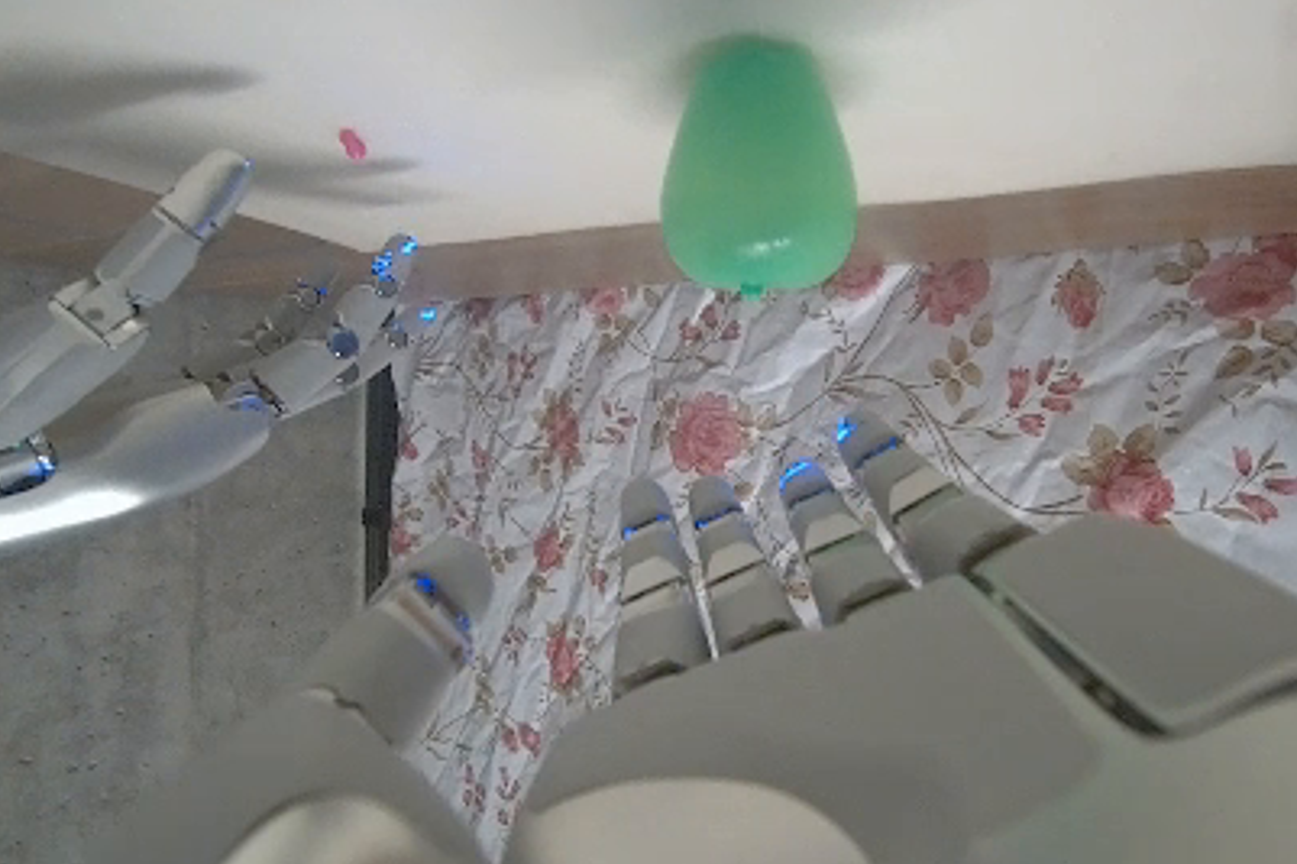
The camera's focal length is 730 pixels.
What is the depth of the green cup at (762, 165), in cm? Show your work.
Physical size ≈ 6.1 cm
Opposite edges: (667, 165), (852, 165)
Size in pixels = 852 - 667 = 185 px
Distance from the camera = focal length · physical size / size in pixels = 730 · 6.1 / 185 = 24.1 cm
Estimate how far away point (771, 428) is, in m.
0.706
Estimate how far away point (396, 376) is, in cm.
97.8
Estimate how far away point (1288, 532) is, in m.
0.488
